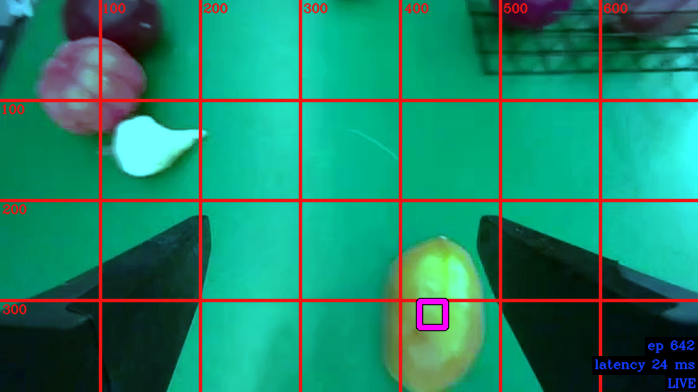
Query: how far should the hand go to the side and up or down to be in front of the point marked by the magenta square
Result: 54 millimetres to the right and 98 millimetres down
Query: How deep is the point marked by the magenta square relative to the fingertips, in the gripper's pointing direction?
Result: 85 millimetres
